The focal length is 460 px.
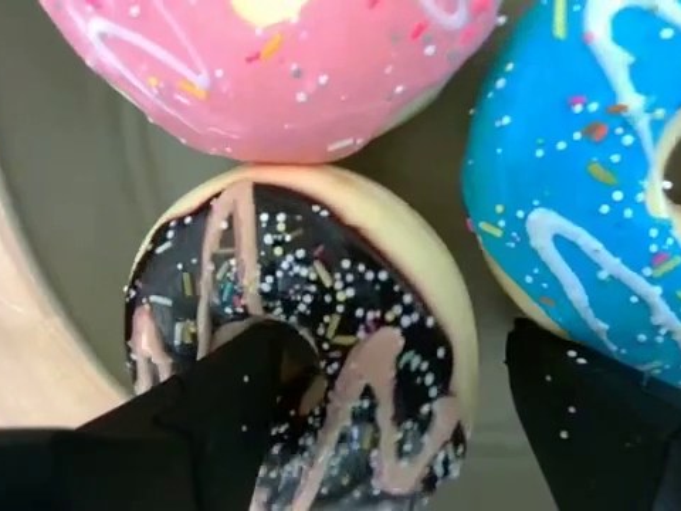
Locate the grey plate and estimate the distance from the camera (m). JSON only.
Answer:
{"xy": [50, 200], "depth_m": 0.134}

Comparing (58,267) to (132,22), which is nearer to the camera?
(132,22)

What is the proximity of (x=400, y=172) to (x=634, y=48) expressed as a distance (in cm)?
5.1

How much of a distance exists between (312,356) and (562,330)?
0.048m

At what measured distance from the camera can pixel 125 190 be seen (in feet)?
0.417

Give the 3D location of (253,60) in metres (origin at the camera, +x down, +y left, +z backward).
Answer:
(-0.031, 0.014, -0.073)

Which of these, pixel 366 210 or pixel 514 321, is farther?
pixel 514 321

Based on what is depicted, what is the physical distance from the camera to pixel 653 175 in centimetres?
6.8

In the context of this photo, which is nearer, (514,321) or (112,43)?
(112,43)

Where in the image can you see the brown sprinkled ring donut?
[319,300]

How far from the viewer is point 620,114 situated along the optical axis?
0.066 metres

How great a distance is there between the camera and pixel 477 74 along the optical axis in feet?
0.309

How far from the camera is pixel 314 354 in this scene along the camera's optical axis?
0.297ft

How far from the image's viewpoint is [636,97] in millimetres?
65

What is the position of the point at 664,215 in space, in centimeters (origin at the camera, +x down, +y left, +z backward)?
(-0.6, -5.1, -7.0)

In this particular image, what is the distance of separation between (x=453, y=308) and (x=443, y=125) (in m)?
0.041

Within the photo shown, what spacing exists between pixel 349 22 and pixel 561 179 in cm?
4.1

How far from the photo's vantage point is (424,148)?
0.336 ft

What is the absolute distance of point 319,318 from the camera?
8.1cm
